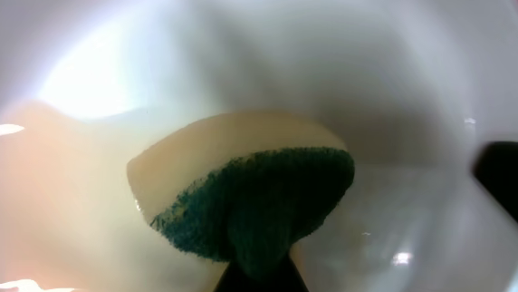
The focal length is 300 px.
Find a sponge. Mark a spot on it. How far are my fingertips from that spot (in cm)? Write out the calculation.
Where the fingertips would meet: pixel (260, 265), depth ≈ 9.5 cm
Sponge: pixel (241, 181), depth ≈ 7.5 cm
Forward = object depth − fingertip depth = 7.5 − 9.5 = -2.0 cm
Right of the fingertips ≈ -0.5 cm
Down from the fingertips ≈ -2.8 cm
Distance = √(forward² + right² + down²) = √((-2.0)² + (-0.5)² + (-2.8)²) = 3.5 cm
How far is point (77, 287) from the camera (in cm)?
8.5
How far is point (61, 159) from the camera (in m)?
0.08
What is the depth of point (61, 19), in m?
0.07
